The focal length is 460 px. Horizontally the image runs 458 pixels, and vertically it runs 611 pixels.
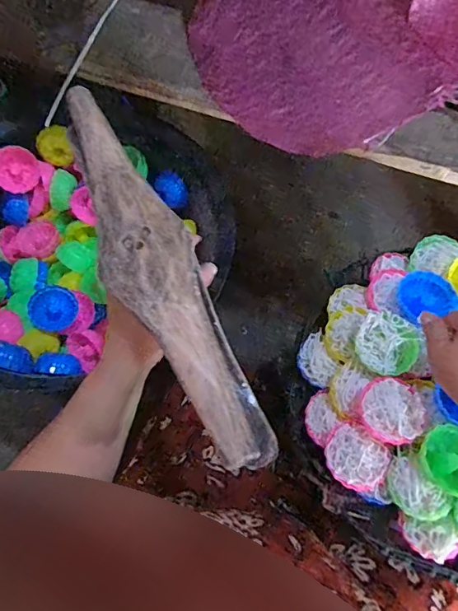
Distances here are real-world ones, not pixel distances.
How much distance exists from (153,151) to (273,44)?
210 mm

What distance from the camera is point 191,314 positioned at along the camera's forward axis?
0.29m

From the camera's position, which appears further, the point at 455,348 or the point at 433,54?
the point at 433,54

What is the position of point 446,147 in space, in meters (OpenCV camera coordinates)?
(0.256, -0.186, 0.538)

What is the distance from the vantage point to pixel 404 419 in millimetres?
411

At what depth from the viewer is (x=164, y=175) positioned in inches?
25.87

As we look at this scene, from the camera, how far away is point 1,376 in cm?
88.5

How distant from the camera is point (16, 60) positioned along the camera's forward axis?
24.52 inches

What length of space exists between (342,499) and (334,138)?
0.39 m

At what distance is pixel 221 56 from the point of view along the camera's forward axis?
576 mm

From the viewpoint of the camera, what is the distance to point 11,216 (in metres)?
0.68

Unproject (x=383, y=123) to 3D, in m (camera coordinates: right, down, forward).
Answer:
(0.177, -0.208, 0.523)

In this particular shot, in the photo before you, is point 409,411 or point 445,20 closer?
point 409,411

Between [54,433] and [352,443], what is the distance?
0.879 feet

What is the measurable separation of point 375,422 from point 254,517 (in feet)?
0.56

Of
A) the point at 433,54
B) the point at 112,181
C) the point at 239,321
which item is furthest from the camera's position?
the point at 239,321

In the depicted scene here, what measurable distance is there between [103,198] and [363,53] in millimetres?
397

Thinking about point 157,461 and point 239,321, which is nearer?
point 157,461

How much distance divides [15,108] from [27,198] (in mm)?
127

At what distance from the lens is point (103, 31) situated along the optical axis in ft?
1.86

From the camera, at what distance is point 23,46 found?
0.61m

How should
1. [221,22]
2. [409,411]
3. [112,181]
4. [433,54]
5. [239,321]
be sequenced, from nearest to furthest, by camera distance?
[112,181]
[409,411]
[433,54]
[221,22]
[239,321]

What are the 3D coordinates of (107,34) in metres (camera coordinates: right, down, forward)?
(-0.151, -0.336, 0.569)
